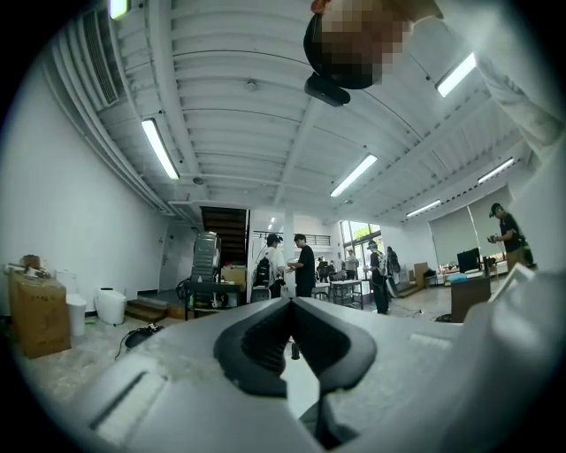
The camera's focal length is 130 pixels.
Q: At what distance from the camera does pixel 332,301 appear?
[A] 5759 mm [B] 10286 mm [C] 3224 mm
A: C
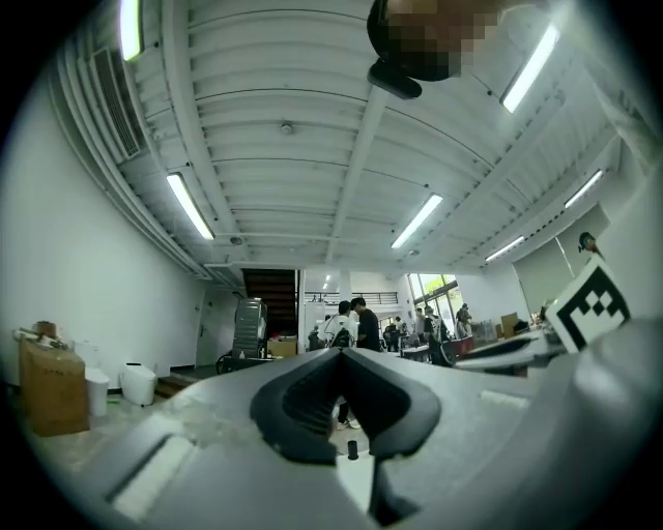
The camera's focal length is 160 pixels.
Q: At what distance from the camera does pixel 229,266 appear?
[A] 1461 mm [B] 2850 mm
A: B
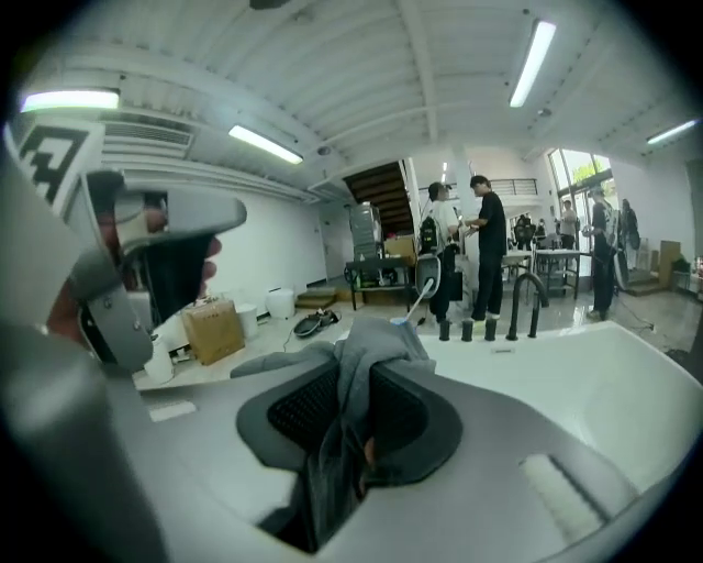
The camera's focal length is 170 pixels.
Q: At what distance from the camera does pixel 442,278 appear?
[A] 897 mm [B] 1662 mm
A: B
